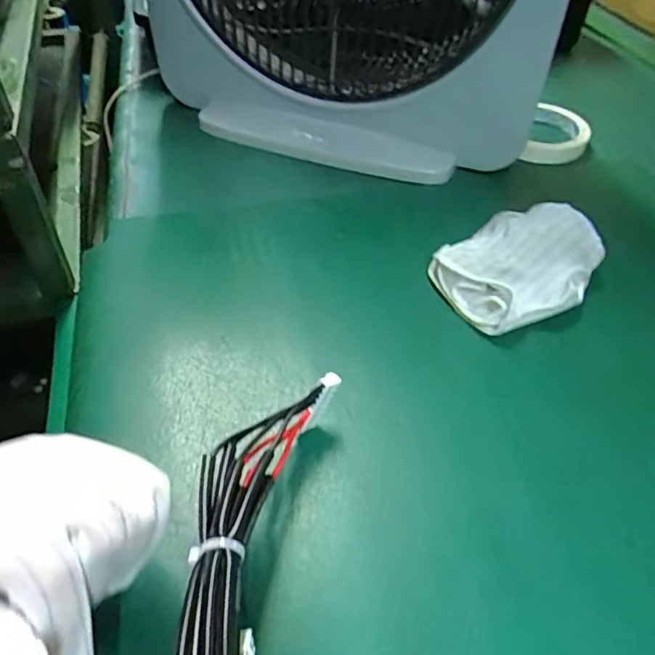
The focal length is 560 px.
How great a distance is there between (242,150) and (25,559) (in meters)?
0.439

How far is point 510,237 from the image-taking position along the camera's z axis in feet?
1.375

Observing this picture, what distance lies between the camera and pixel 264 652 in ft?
0.806

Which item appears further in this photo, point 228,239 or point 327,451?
point 228,239

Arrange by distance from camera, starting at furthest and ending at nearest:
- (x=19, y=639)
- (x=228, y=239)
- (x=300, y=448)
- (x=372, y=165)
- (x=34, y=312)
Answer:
(x=372, y=165)
(x=228, y=239)
(x=34, y=312)
(x=300, y=448)
(x=19, y=639)

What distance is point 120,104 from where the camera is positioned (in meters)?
0.584

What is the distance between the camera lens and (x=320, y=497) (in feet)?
0.985

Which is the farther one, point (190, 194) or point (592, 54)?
point (592, 54)

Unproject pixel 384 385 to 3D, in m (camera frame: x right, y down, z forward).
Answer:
(0.038, 0.039, 0.372)

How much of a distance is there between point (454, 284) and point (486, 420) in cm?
9.7

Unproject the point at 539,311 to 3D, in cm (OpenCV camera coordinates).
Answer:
(14.3, -1.1, 37.9)

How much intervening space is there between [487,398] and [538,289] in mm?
89

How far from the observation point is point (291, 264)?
0.435 meters

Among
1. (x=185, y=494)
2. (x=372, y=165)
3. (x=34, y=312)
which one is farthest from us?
(x=372, y=165)

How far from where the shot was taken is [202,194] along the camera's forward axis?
0.489 m

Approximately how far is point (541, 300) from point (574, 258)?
0.046 m

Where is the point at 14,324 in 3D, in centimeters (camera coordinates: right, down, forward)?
(-22.4, -0.2, 40.2)

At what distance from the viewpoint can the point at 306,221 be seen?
1.512ft

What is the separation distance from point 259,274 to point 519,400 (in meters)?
0.207

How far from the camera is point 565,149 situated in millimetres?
530

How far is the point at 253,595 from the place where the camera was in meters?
0.261

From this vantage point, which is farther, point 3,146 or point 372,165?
point 372,165

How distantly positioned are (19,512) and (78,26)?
0.725 metres
